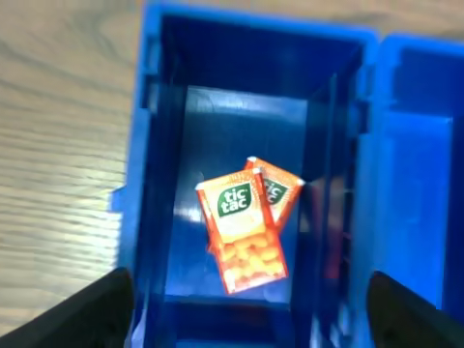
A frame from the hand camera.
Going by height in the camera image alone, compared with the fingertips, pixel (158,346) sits lower.
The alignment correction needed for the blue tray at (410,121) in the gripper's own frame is 10.9 centimetres right and 0.9 centimetres up.
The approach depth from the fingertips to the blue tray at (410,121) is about 15.3 centimetres.
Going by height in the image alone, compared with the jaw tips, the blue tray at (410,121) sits higher.
